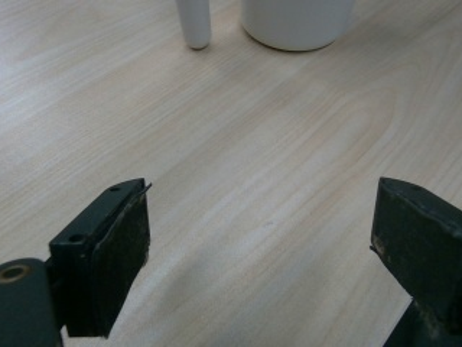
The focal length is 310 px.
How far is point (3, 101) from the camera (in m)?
0.174
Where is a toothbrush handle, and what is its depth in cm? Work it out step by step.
Position in the image: (188, 15)
Opposite edges: (181, 24), (210, 24)
Apparent size = 210 − 181 = 29 px
Actual size ≈ 1.6 cm
Distance from the camera = focal length × actual size / apparent size = 310 × 1.6 / 29 = 17.1 cm
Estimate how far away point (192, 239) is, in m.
0.130
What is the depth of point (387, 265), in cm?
9.0
